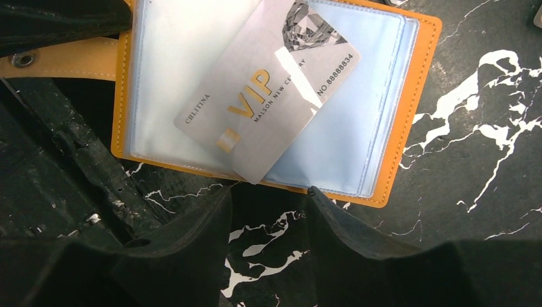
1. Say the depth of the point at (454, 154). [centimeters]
15.7 cm
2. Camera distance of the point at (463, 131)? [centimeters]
15.4 cm
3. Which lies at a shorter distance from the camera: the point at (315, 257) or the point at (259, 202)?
the point at (315, 257)
